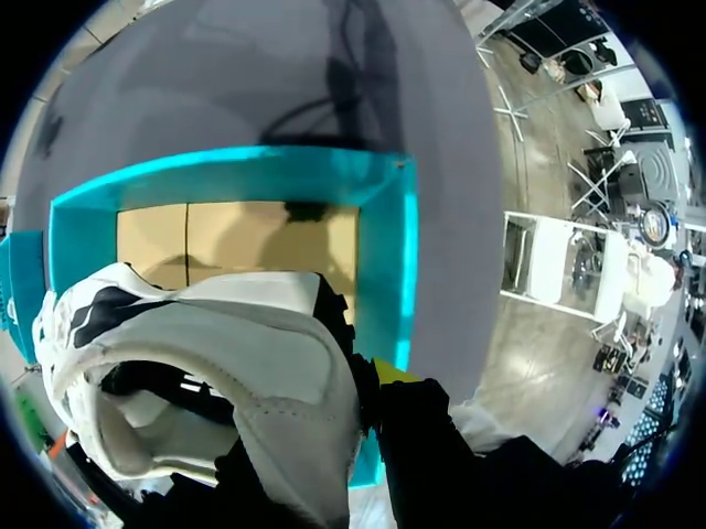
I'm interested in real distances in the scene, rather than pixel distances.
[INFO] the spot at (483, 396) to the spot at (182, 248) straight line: 1.934 metres
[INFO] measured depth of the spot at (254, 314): 0.086 metres
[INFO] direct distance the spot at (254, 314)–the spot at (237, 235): 0.191 metres
